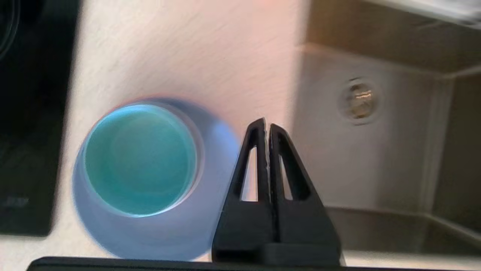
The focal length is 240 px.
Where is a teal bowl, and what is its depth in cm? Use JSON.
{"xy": [141, 153], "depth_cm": 31.9}
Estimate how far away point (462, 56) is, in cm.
54.8
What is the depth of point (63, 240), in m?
0.31
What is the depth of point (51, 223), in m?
0.30
